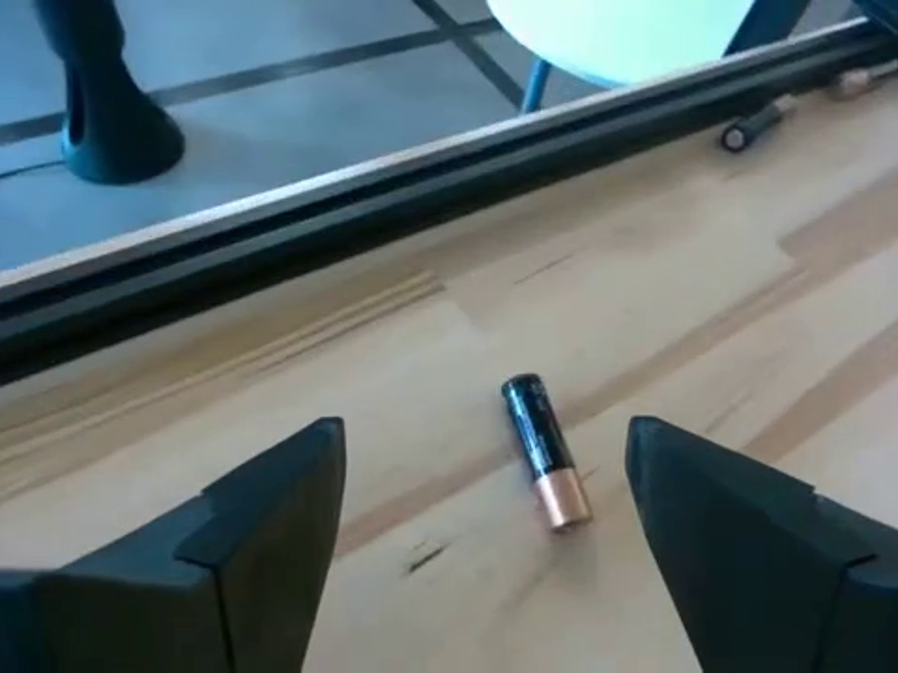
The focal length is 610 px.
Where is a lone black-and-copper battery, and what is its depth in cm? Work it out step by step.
Position in the image: (541, 451)
Opposite edges: (518, 374), (572, 523)
Size in pixels = sqrt((572 - 518)^2 + (523 - 374)^2) = 158 px
True size: about 4.8 cm
Distance from the camera = focal length * true size / size in pixels = 610 * 4.8 / 158 = 18.5 cm
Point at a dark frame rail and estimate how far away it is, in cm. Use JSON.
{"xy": [305, 187], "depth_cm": 21.8}
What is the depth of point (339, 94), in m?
1.672
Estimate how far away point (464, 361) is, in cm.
20.7
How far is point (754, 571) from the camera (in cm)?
7.2
